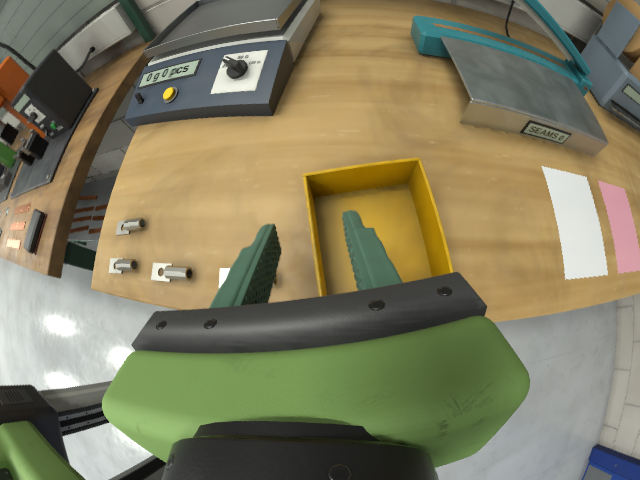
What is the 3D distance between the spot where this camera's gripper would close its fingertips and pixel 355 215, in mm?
37

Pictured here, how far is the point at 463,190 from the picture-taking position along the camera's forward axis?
0.252m

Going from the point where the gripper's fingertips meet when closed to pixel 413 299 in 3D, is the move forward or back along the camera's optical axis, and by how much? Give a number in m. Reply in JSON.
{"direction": "back", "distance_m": 0.119}

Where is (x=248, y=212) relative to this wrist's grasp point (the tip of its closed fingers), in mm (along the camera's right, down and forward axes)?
(-72, -25, 85)

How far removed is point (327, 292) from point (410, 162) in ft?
0.475

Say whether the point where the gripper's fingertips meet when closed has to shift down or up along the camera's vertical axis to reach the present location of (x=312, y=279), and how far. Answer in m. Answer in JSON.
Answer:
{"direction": "down", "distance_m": 0.044}

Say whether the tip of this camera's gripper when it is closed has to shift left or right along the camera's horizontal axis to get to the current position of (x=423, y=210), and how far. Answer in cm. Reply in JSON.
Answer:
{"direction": "right", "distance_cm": 10.5}

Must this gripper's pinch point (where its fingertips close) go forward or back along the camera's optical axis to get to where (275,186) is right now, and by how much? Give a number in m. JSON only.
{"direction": "forward", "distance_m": 0.090}

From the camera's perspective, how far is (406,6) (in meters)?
0.390

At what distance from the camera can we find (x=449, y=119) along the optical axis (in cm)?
28.1

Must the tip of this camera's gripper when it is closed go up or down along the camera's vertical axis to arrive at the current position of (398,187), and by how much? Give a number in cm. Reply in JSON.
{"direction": "up", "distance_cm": 5.1}

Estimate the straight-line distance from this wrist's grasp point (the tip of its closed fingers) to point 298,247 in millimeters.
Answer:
71

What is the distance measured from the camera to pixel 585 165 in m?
0.242

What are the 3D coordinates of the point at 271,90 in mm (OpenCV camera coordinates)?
(-62, -193, 283)

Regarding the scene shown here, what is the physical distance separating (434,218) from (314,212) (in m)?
0.115

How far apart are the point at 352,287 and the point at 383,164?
117 mm

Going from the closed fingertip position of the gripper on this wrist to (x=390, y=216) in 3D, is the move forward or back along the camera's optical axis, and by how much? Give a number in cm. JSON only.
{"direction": "forward", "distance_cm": 6.4}

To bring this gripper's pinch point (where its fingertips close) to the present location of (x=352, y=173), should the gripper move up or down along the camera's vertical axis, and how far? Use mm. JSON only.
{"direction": "up", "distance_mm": 56}

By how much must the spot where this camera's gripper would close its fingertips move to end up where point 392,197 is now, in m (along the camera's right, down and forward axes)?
(0.083, -0.039, 0.069)

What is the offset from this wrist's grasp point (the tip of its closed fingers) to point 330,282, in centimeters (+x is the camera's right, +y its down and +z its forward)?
(1.7, 4.6, 5.2)
